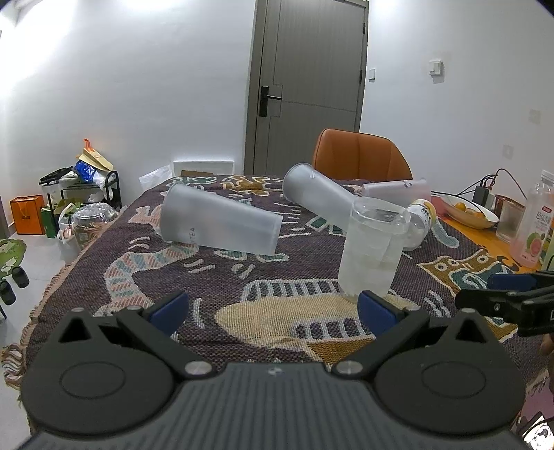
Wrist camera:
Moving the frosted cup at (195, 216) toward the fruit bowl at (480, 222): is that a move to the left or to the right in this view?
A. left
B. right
B.

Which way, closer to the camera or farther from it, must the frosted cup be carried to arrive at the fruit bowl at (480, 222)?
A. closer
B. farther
B.

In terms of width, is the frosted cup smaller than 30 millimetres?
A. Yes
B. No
B.

